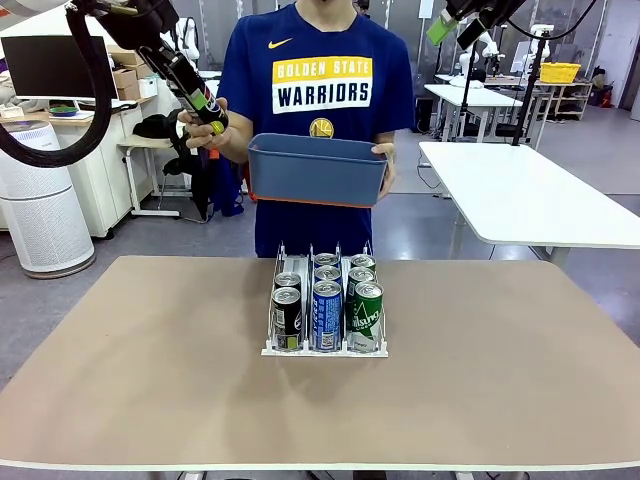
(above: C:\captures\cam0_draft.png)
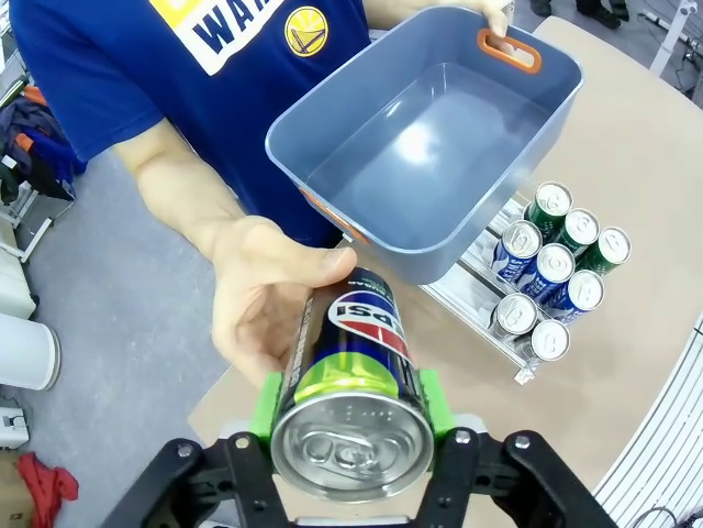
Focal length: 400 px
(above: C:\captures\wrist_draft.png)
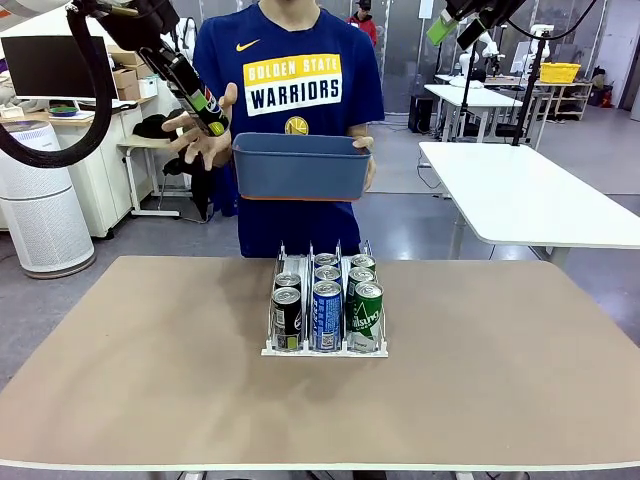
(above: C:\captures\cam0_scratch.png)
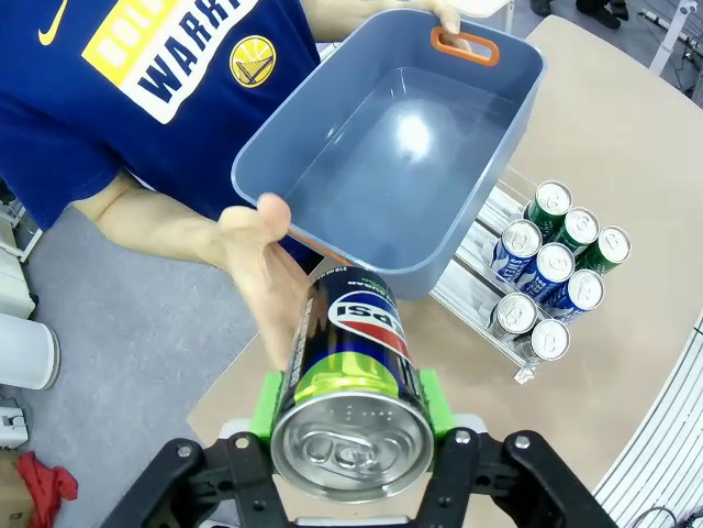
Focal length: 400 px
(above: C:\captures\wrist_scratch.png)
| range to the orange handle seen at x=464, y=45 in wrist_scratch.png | 41 cm |
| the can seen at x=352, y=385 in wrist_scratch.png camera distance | 10 cm |
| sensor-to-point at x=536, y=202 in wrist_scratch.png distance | 48 cm |
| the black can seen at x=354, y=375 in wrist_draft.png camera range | 11 cm |
